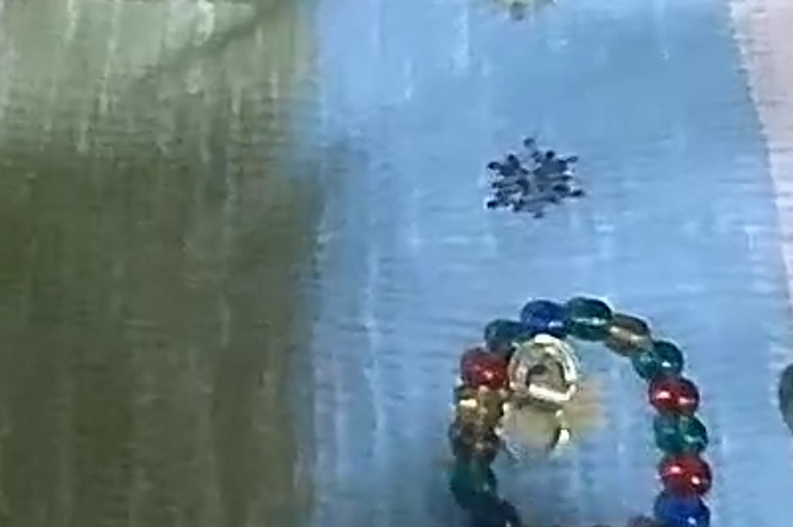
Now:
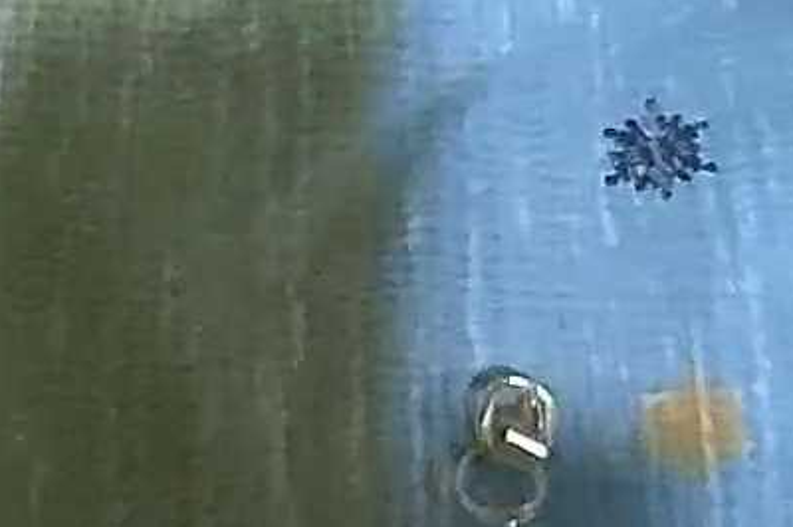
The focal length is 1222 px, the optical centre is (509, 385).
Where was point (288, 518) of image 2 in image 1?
[211, 468]
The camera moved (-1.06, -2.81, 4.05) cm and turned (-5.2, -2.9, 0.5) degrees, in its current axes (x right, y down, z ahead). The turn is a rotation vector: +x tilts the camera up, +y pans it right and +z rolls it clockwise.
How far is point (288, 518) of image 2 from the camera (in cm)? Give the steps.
In image 1: (211, 468)
Lens distortion: small
With the camera's turn undone = (211, 468) rotated by (5.2, 2.9, -0.5) degrees = (277, 359)
Disparity in y = 359 - 518 = -159 px
Pixels from centre = 359 - 385 = -26 px
Depth = (focal length * move down - pixels from centre * move ahead) / disparity = (1222 * (-2.81) - (-26) * 4.05) / (-159) = (-3433.82 - (-105.3)) / (-159) = -3328.52 / (-159) = 20.9 cm
